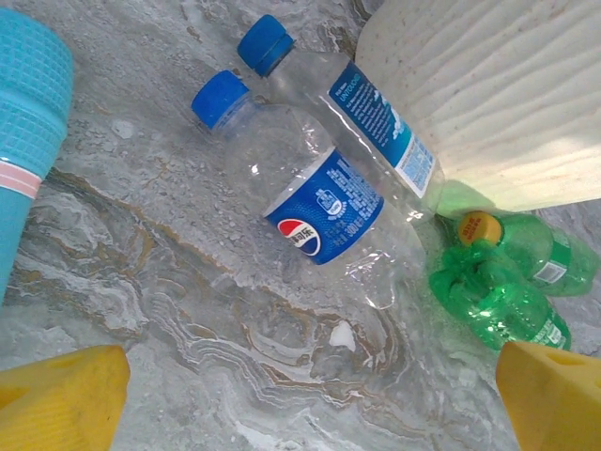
**Question:** Taking the camera as the origin, where is the blue-capped bottle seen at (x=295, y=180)? Express it as x, y, z in m along x forward, y right, z up.
**Answer:** (0.187, -0.005, 0.023)

